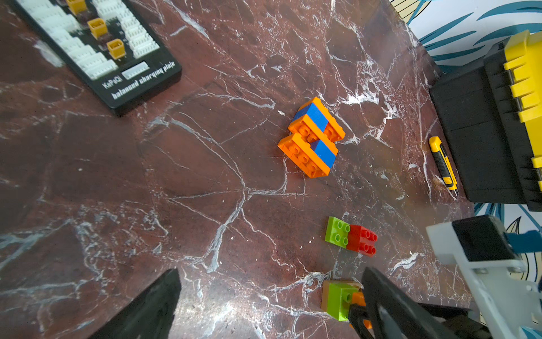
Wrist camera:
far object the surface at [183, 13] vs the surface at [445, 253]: surface at [183, 13]
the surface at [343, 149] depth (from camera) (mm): 295
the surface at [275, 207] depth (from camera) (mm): 223
